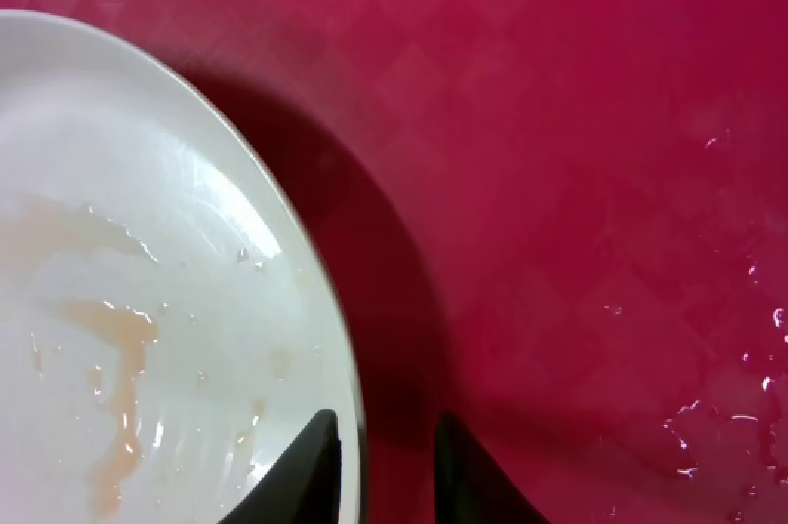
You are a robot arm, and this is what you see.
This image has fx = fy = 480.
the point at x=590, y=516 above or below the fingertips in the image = Below.
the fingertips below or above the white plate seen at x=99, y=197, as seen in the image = Below.
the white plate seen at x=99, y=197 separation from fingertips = 9.7 cm.
